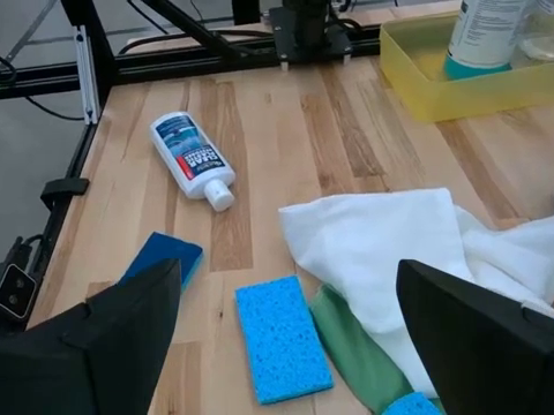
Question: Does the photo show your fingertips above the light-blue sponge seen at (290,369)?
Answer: Yes.

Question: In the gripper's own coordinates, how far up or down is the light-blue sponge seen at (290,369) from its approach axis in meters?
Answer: It's 0.177 metres down.

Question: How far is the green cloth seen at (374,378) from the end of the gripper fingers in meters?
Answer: Around 0.251 metres to the green cloth.

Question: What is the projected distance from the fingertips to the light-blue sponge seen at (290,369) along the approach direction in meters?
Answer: About 0.147 metres, forward only.

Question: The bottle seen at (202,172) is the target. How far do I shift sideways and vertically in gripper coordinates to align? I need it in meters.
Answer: Go 0.075 metres left and 0.060 metres down.

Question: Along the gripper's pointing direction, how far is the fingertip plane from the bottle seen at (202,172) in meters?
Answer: The bottle seen at (202,172): 0.342 metres.

